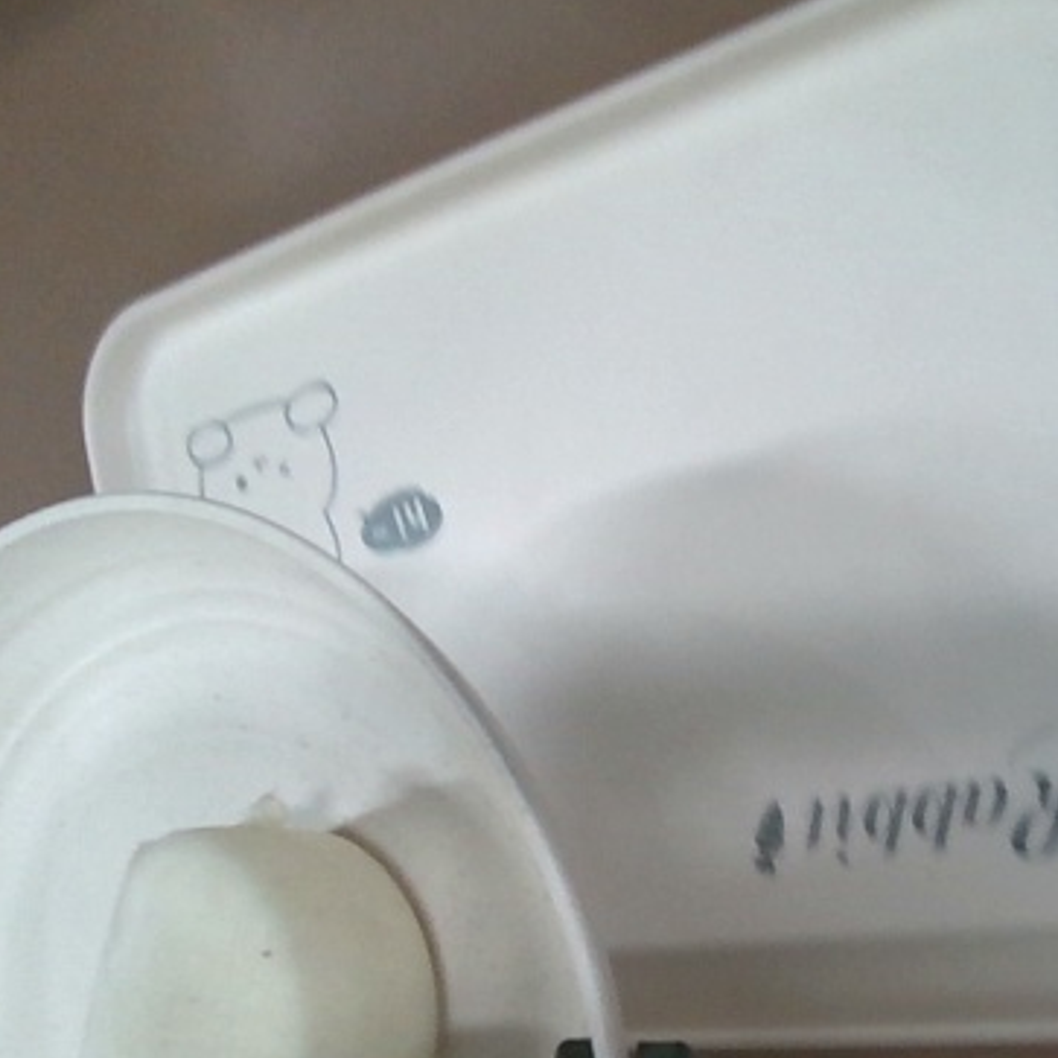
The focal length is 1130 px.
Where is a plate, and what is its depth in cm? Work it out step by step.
Position in the image: (765, 409)
Edge pixels: (603, 94), (761, 1043)
Apparent size = sqrt((761 - 603)^2 + (1043 - 94)^2) = 962 px
Real size: about 22.9 cm
Distance = focal length * real size / apparent size = 1130 * 22.9 / 962 = 26.9 cm
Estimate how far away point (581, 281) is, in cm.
27.2
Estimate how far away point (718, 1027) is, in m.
0.278
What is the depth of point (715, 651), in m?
0.268
